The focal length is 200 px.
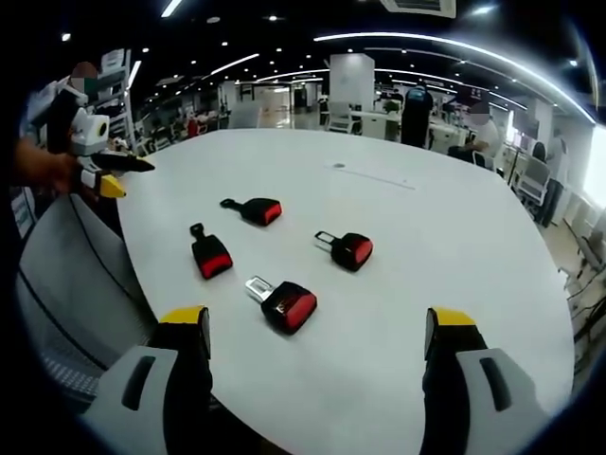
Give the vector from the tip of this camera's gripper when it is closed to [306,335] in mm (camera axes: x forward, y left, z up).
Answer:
(82, 7, -65)

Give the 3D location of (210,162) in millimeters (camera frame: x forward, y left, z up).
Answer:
(836, 463, 293)

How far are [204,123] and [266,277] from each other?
5.858 metres

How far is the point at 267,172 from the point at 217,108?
6.561 meters

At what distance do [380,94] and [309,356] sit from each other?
6462mm

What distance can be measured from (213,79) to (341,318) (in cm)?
767.1

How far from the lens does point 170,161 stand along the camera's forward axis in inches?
39.47

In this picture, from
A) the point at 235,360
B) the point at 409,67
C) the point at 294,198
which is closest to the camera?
the point at 235,360

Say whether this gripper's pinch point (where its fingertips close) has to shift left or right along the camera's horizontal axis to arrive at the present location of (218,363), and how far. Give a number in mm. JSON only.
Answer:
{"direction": "left", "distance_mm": 106}

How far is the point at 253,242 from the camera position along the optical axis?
0.350 meters

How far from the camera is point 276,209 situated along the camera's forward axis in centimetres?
39.9

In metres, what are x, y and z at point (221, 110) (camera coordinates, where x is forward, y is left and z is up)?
(5.255, 2.822, 3.671)

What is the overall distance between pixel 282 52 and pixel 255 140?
6.096m

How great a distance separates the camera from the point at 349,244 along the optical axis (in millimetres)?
291

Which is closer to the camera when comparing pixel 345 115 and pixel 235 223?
pixel 235 223

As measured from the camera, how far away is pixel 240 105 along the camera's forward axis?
177.9 cm

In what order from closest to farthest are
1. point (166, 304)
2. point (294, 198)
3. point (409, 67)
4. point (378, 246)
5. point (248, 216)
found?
point (166, 304)
point (378, 246)
point (248, 216)
point (294, 198)
point (409, 67)

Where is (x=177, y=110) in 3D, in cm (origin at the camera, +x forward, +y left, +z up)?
(464.1, 421.6, 366.8)

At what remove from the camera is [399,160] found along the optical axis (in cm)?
79.1

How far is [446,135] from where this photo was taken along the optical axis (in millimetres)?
2449

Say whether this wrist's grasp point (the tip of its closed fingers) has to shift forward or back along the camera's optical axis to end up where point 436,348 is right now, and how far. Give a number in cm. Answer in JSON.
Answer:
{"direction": "back", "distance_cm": 7.3}

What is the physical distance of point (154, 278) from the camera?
26.6cm

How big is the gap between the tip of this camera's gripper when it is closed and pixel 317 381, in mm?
103

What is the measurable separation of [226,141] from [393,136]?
288.1 centimetres

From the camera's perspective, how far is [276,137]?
4.068 ft

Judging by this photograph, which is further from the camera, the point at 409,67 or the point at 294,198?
the point at 409,67

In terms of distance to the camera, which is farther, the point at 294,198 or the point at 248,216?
the point at 294,198
